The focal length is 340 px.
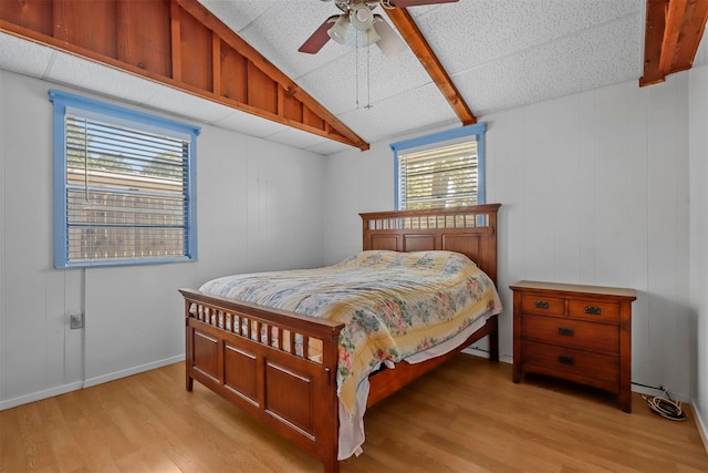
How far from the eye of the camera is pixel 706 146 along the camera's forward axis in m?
2.03

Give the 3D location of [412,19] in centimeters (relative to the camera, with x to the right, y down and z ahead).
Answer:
(43, -160, 253)

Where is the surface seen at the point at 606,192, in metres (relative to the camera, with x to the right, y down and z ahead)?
(2.15, -0.38, 2.92)

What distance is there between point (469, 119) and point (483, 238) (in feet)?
4.14

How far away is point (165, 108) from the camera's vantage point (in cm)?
332

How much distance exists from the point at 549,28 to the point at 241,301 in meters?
2.87

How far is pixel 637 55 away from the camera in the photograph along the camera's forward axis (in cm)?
254

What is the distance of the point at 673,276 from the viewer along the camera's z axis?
2629mm

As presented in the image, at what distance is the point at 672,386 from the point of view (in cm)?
263

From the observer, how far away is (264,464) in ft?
6.18

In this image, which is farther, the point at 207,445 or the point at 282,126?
the point at 282,126

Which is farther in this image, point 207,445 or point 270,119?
point 270,119

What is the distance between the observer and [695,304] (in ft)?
8.05

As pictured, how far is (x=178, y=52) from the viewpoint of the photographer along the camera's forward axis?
2826 millimetres

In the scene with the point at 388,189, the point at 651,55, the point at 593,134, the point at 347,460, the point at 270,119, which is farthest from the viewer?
the point at 388,189

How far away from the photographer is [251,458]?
1.94 m

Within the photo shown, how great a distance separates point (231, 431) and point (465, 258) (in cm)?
249

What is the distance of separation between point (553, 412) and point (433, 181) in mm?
2542

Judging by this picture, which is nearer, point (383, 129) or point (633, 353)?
point (633, 353)

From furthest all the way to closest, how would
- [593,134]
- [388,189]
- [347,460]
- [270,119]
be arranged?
[388,189] > [270,119] > [593,134] > [347,460]

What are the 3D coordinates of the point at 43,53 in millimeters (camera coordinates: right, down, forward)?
(-2141, -1259, 2373)

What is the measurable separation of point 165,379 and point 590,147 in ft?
14.0

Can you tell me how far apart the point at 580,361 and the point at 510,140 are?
2.10 meters
